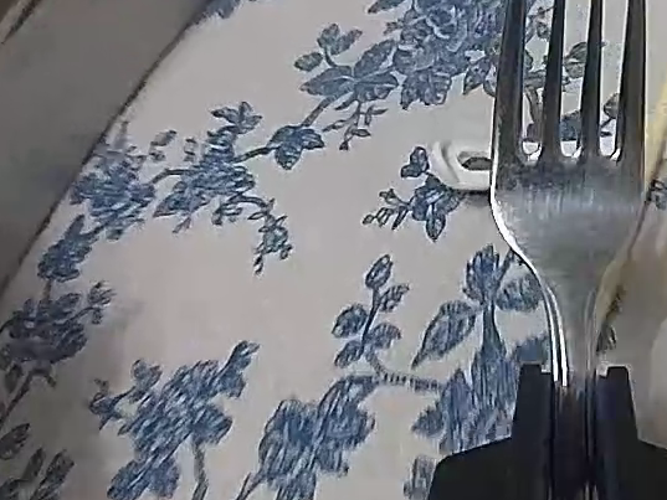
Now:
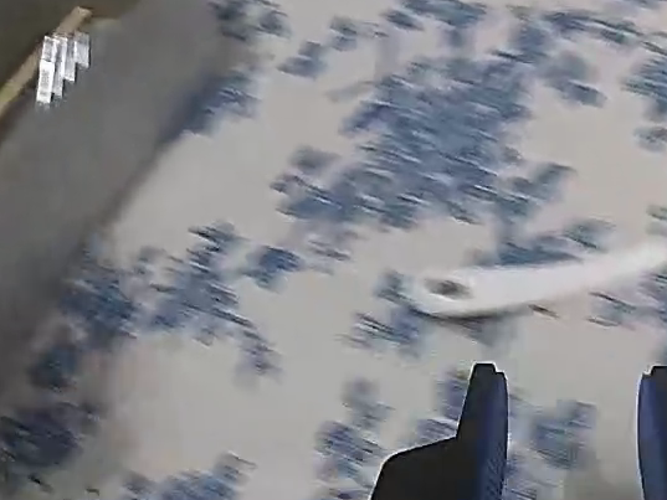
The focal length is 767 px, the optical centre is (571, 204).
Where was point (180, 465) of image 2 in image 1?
[190, 354]
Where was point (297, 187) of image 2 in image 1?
[321, 66]
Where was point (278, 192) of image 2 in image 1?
[302, 71]
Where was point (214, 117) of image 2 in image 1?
[237, 0]
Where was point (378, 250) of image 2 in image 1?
[404, 126]
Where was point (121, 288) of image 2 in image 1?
[135, 174]
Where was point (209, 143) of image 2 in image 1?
[231, 25]
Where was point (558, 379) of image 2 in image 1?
hidden
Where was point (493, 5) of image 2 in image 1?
out of view
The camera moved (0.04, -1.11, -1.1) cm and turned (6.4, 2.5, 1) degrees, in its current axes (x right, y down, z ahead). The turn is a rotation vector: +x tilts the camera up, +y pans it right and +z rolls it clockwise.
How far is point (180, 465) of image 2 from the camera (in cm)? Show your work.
Same point in image 1: (190, 354)
Lens distortion: too large to triangulate
Estimated depth: about 18.5 cm
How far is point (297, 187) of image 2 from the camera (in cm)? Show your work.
Same point in image 1: (321, 66)
Lens distortion: too large to triangulate
Estimated depth: about 24.4 cm
